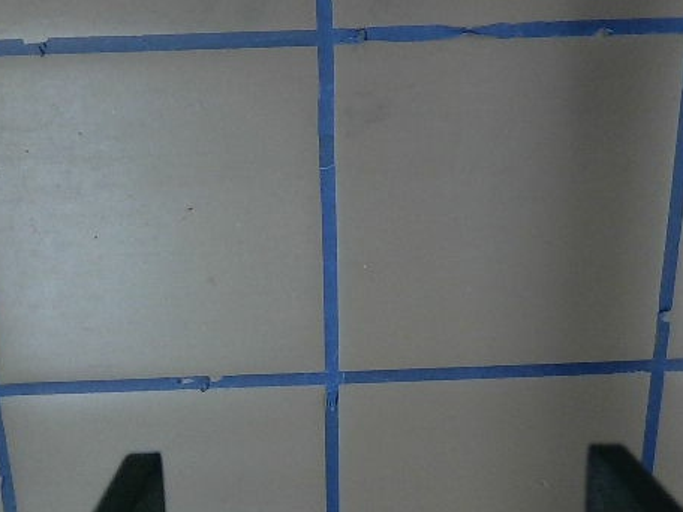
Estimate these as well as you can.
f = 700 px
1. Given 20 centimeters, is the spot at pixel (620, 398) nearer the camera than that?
no
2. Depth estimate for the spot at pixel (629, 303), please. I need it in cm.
It's roughly 50.5 centimeters from the lens.
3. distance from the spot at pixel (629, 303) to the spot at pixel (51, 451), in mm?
My estimate is 434 millimeters.
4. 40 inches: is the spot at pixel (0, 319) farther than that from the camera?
no
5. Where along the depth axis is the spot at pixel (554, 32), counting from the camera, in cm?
About 43.9 centimeters.
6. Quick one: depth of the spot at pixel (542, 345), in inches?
Around 20.1 inches.
